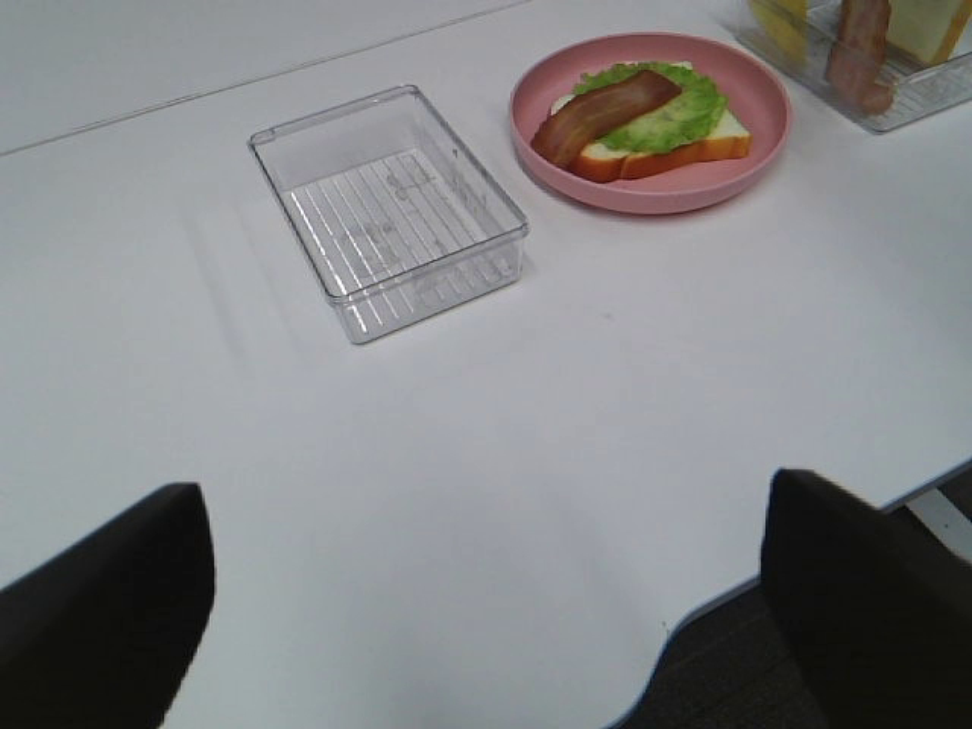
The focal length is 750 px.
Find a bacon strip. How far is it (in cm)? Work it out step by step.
Location: (602, 110)
Opposite edges: (538, 153), (659, 74)
Apparent span = √((659 - 538)² + (153 - 74)²) = 145 px
Real span ≈ 11.6 cm
Depth = focal length × real span / apparent span = 750 × 11.6 / 145 = 60.0 cm
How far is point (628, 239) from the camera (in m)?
0.520
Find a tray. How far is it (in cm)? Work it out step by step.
Location: (406, 228)
Opposite edges: (305, 248), (476, 160)
Apparent span = √((476 - 305)² + (248 - 160)²) = 192 px
Real span ≈ 13.7 cm
Depth = focal length × real span / apparent span = 750 × 13.7 / 192 = 53.5 cm
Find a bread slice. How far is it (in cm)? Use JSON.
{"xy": [927, 29], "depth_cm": 61.2}
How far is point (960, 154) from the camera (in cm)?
55.9
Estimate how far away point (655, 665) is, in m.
0.340
